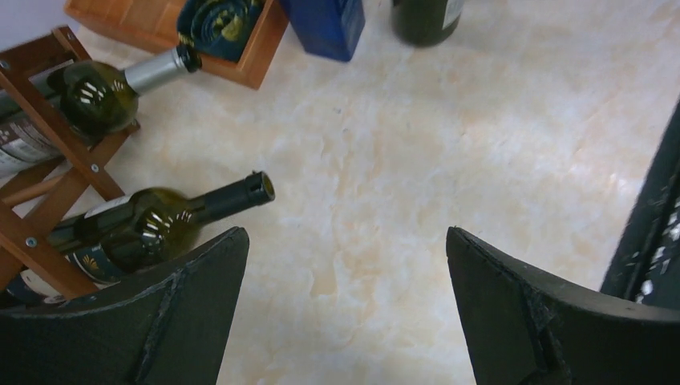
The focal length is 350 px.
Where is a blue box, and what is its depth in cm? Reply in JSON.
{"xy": [326, 20], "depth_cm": 32.7}
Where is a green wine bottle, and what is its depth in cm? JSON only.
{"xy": [426, 19], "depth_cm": 33.1}
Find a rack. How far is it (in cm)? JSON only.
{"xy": [26, 250], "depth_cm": 26.0}
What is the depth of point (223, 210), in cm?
30.4
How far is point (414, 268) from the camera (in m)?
0.355
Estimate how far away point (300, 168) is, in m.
0.391
